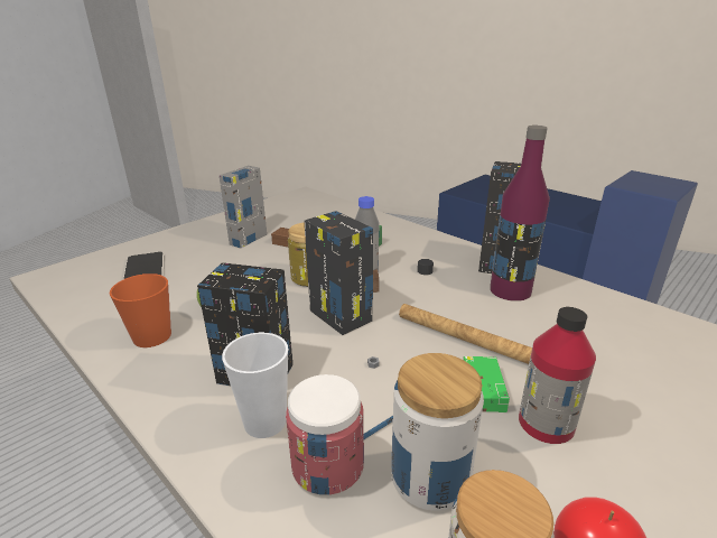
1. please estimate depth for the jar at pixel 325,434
0.476 m
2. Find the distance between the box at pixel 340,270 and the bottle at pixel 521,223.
0.319 m
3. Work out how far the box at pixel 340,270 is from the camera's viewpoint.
0.721 m
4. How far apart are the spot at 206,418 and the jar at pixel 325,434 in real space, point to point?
0.221 m
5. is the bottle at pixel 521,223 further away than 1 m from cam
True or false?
false
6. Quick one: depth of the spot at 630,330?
0.784 m
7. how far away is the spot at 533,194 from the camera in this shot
0.776 m
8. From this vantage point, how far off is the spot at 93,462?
1.483 m
